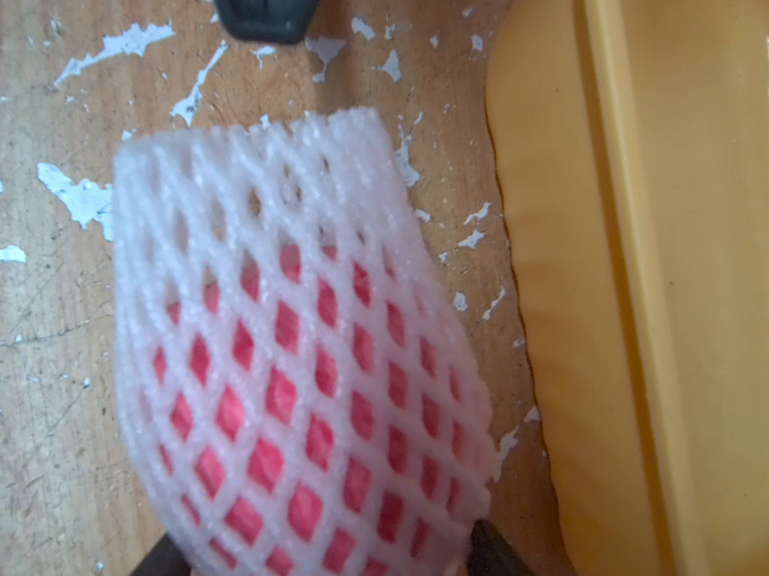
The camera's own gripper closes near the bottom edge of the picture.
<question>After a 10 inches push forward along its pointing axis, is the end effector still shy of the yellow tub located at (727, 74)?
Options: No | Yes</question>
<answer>No</answer>
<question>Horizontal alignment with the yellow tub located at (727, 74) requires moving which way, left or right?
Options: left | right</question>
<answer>right</answer>
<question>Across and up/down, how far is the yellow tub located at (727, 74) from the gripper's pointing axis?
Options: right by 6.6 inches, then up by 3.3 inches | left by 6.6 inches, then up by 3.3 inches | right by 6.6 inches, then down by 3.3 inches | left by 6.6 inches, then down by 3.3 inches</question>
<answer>right by 6.6 inches, then up by 3.3 inches</answer>
